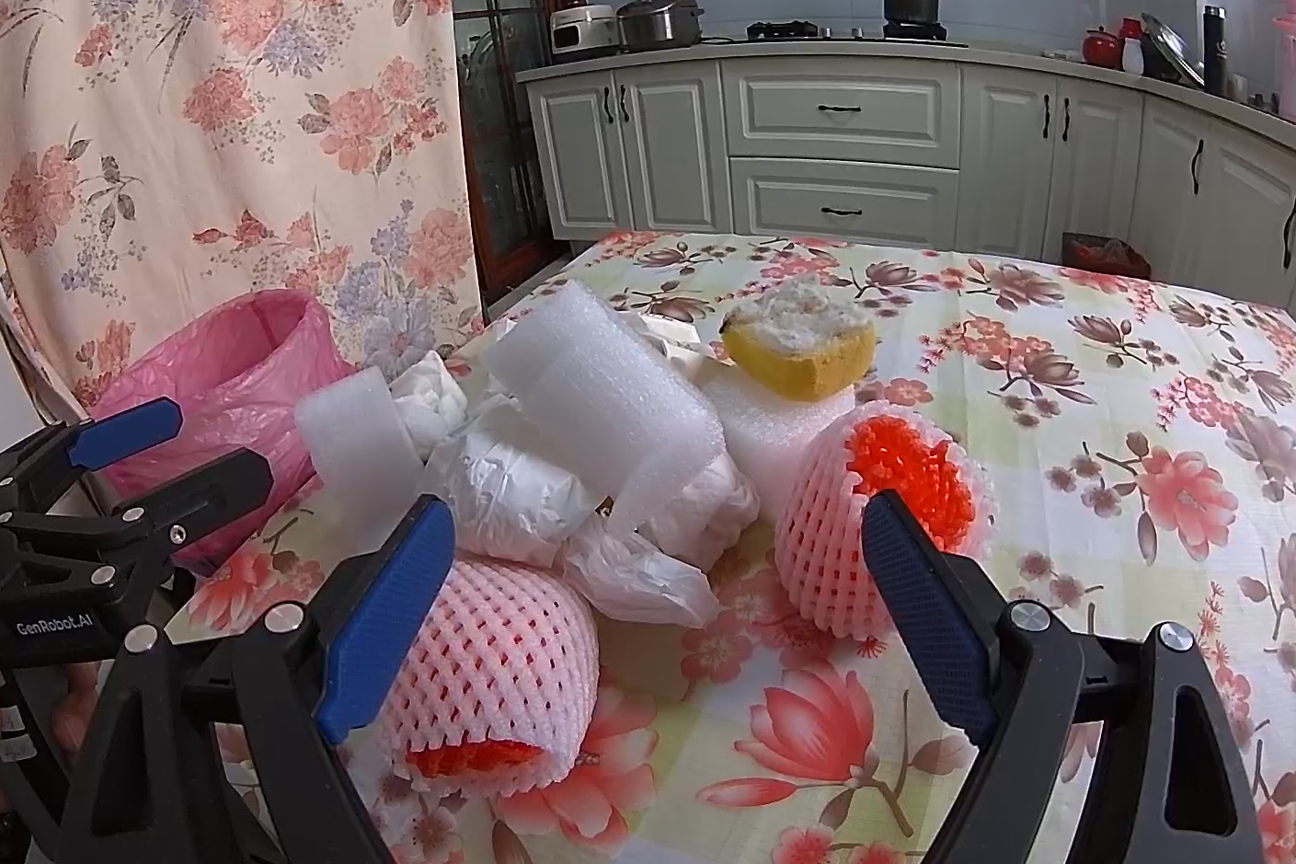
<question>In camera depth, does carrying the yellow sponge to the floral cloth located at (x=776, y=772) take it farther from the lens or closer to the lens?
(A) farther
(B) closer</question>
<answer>B</answer>
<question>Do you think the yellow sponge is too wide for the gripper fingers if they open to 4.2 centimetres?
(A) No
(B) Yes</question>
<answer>B</answer>
